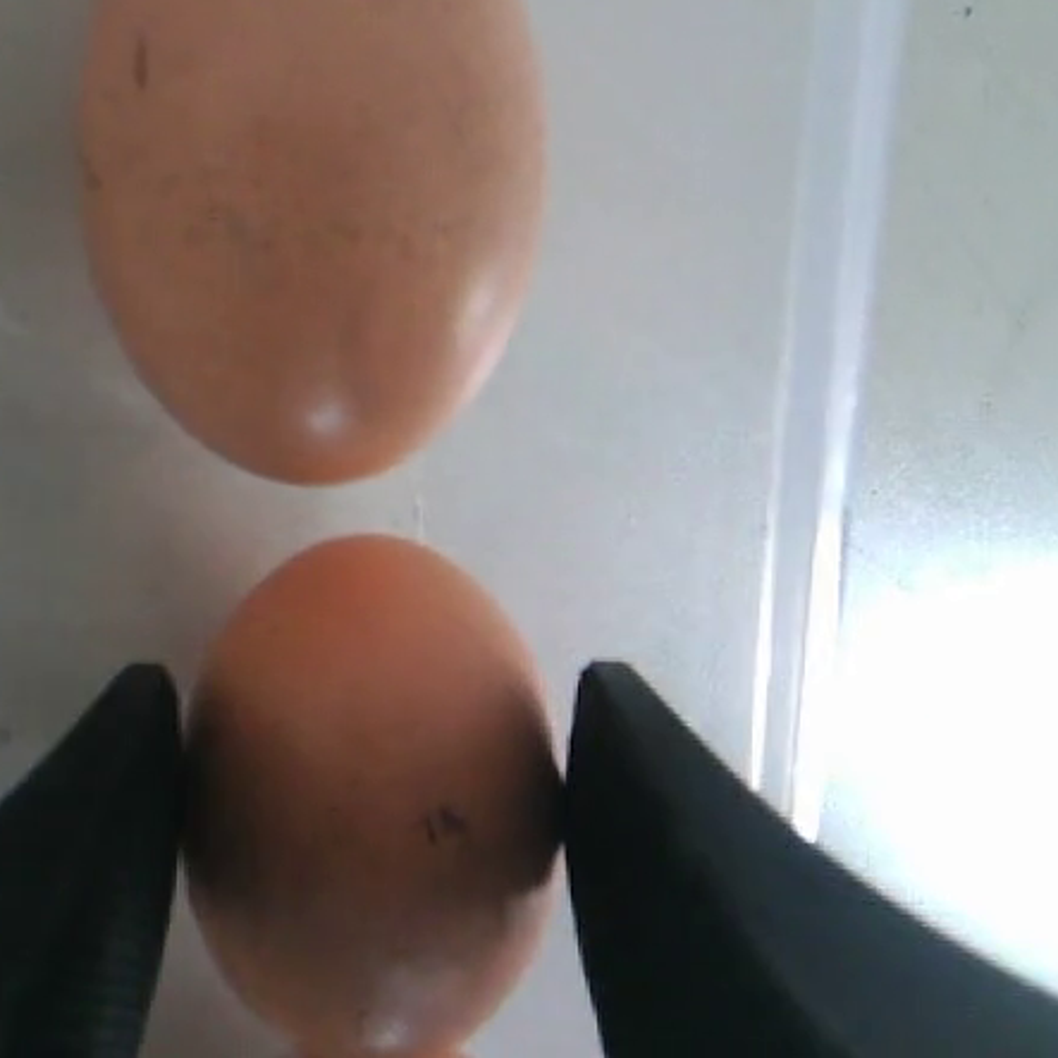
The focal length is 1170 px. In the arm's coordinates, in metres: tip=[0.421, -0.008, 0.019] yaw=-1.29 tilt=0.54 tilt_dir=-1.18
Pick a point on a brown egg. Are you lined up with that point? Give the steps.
Brown egg: at (366, 808)
Going straight down, the gripper lands at: (376, 749)
Error right in the image ≈ -0.010 m
Error up in the image ≈ 0.006 m, ignoring height (the point only appears below the landing spot because of the viewpoint)
Image right, in the arm's axes = (cos(yaw), sin(yaw)) = (cos(-1.29), sin(-1.29)) = (0.277, -0.961)
Image up, in the arm's axes = (-sin(yaw), cos(yaw)) = (0.961, 0.277)
Move = error right · image right + error up · image up = -0.010 · (0.277, -0.961) + 0.006 · (0.961, 0.277) = (0.003, 0.011) m
Goal = tip + move = (0.421, -0.008) + (0.003, 0.011) = (0.424, 0.003) m
Distance to move = √(0.003² + 0.011²) = 0.011 m
Lined up (within 0.02 m)? 0.011 < 0.02, so yes
